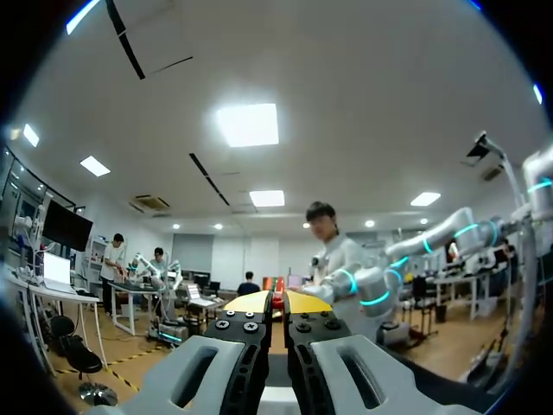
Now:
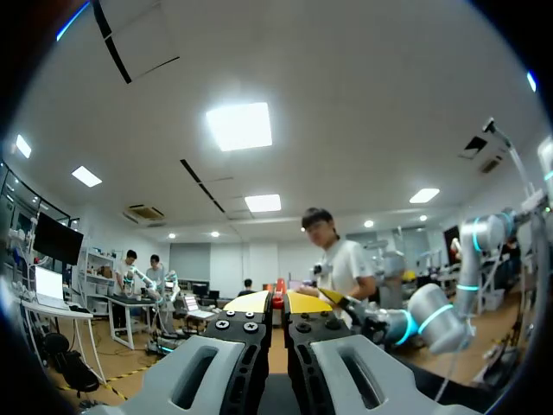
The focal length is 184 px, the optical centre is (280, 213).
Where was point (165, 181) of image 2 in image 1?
[173, 174]
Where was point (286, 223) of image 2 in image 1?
[289, 219]
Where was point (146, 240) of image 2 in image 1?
[150, 230]
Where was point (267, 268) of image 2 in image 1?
[268, 262]
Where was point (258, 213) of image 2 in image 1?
[262, 208]
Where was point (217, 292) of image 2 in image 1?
[218, 283]
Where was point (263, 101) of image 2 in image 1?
[272, 102]
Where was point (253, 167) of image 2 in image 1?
[259, 163]
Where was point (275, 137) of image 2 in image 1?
[281, 136]
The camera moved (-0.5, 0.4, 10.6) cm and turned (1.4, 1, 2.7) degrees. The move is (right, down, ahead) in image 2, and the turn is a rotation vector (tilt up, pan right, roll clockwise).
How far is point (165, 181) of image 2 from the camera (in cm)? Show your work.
Same point in image 1: (173, 174)
Lens distortion: too large to triangulate
Depth ≈ 240.8 cm
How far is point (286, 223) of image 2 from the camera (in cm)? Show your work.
Same point in image 1: (289, 219)
Lens distortion: small
Corrected for the turn = (289, 219) rotated by (-1.4, -1, -2.7) degrees = (286, 223)
Disparity in x = 286 − 286 = 0 px, too small to triangulate
Depth ≈ 418.3 cm
